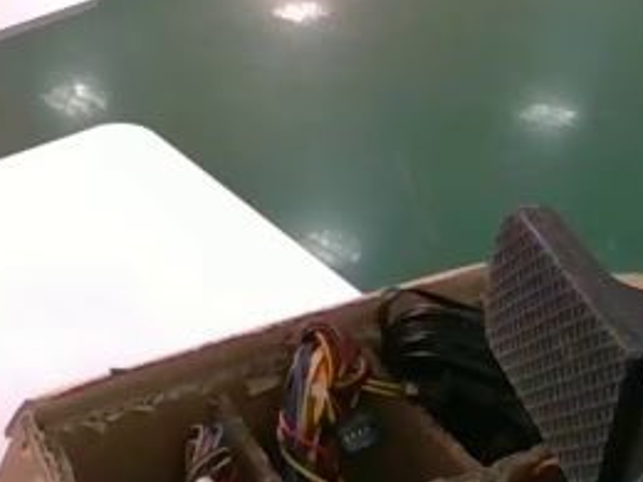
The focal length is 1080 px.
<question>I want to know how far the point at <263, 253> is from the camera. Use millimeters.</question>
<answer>948 mm</answer>
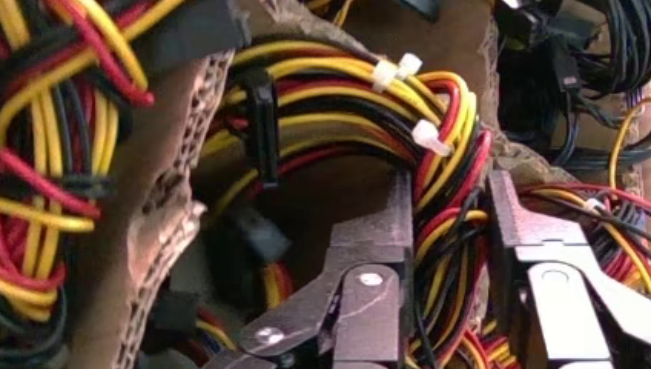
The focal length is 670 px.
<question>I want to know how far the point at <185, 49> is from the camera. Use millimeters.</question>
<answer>112 mm</answer>
